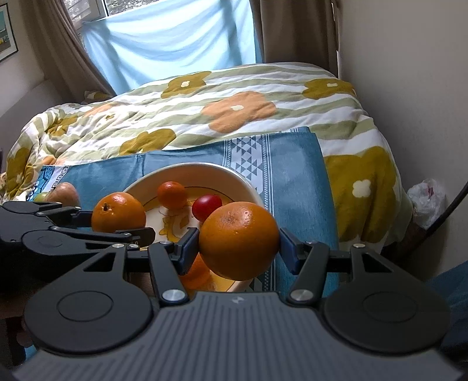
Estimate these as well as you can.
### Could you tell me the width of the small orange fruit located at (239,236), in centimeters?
4.7 centimeters

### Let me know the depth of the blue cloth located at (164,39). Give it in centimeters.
127.9 centimeters

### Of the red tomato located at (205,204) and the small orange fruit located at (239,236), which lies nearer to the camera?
The small orange fruit

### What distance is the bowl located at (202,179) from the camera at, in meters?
0.279 meters

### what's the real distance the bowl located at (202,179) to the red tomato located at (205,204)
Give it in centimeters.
5.2 centimeters

